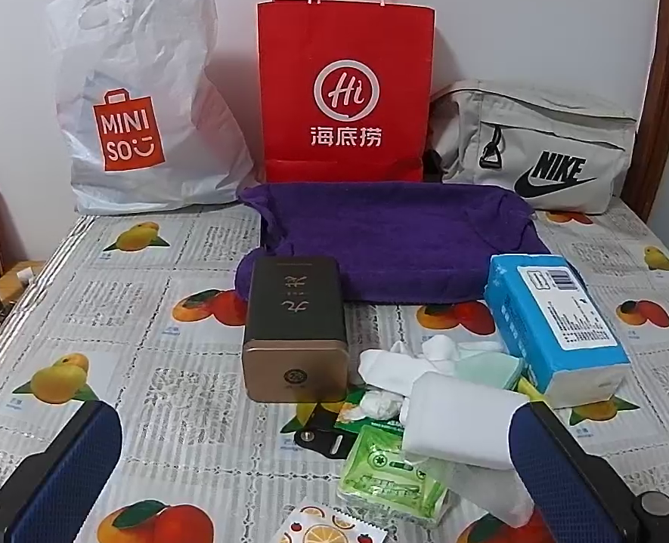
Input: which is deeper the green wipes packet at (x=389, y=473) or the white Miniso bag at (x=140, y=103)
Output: The white Miniso bag
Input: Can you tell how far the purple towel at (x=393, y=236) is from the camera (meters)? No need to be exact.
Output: 0.58 m
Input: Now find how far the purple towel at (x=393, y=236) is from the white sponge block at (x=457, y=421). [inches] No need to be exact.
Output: 13 in
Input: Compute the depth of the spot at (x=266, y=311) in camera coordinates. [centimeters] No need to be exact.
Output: 37 cm
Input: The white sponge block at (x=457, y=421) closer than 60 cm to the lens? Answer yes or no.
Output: Yes
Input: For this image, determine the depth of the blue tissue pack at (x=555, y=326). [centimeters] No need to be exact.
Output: 37 cm
